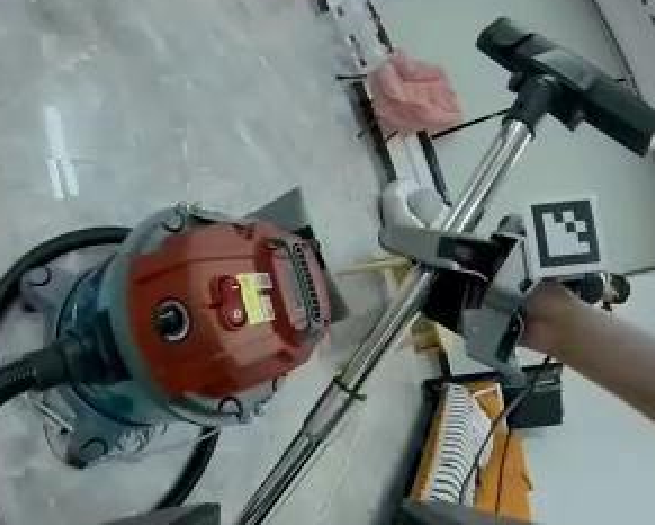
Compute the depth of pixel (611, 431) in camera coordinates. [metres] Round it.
2.1
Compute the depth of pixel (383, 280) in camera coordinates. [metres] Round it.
2.3
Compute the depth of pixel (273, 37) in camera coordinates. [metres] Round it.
2.0
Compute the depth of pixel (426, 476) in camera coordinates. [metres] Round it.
1.4
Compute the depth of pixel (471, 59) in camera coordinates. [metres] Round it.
3.1
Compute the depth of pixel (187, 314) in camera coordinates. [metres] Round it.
0.3
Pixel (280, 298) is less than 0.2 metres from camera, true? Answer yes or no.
No.
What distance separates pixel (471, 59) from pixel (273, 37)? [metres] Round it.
2.1
